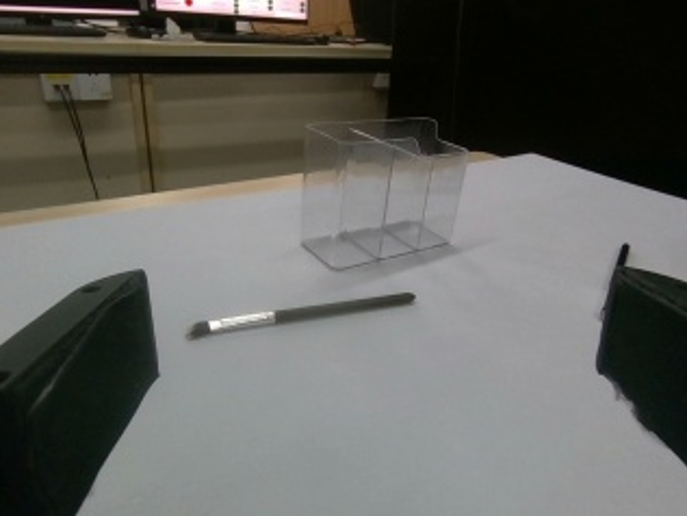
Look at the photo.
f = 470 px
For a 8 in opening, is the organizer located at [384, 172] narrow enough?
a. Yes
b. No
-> a.
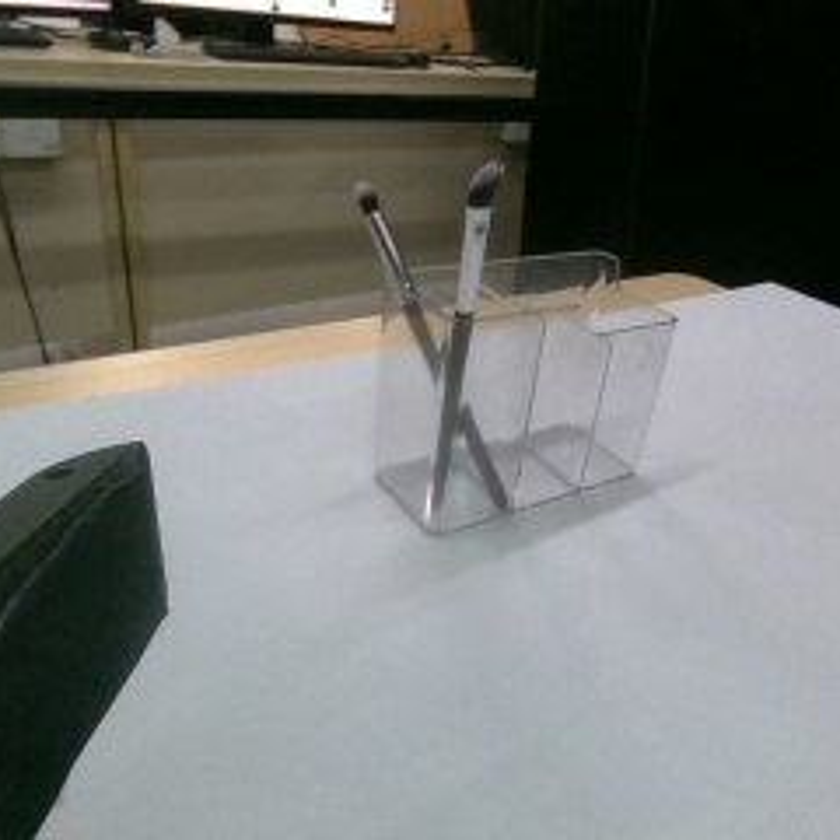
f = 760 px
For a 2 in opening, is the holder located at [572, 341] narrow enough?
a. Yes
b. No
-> b.
